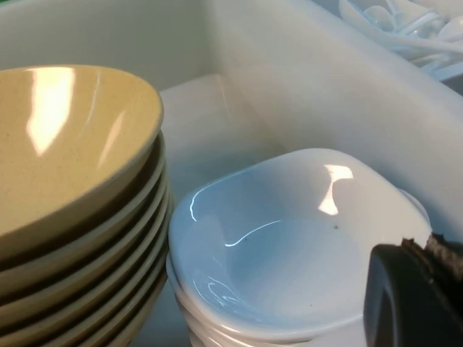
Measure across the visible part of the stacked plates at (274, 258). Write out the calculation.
Real size: about 13.6 cm
Endpoints: (174, 294), (423, 206)
Apparent size = sqrt((423 - 174)^2 + (294 - 206)^2) = 264 px
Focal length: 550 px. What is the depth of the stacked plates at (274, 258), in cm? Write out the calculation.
Distance from the camera = focal length * real size / apparent size = 550 * 13.6 / 264 = 28.3 cm
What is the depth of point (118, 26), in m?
0.605
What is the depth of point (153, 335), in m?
0.382
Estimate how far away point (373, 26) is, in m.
0.615
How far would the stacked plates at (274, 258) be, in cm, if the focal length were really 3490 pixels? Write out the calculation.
Distance from the camera = focal length * real size / apparent size = 3490 * 13.6 / 264 = 179.8 cm
